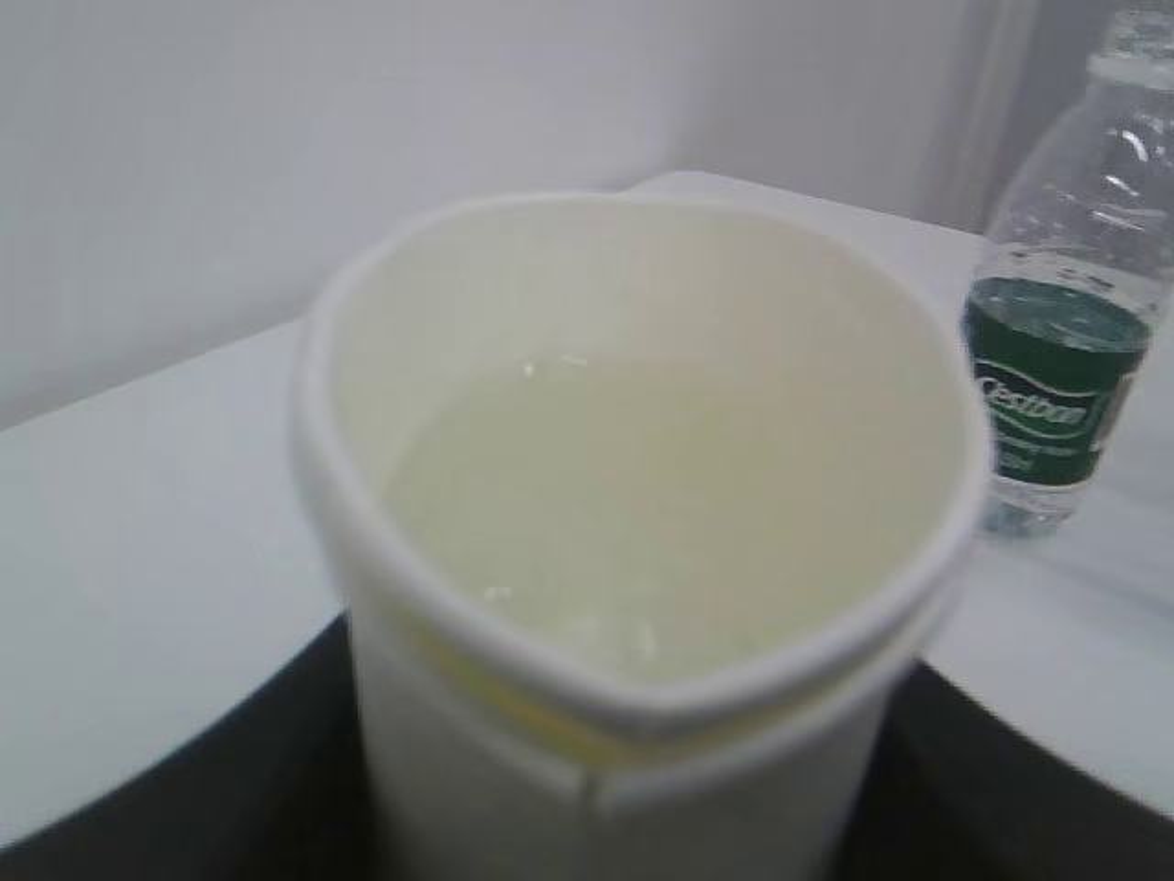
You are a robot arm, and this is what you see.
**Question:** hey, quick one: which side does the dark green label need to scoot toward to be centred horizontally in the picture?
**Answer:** left

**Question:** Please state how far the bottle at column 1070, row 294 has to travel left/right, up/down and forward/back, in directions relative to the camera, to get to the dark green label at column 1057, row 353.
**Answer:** left 0.2cm; down 1.9cm; forward 0.5cm

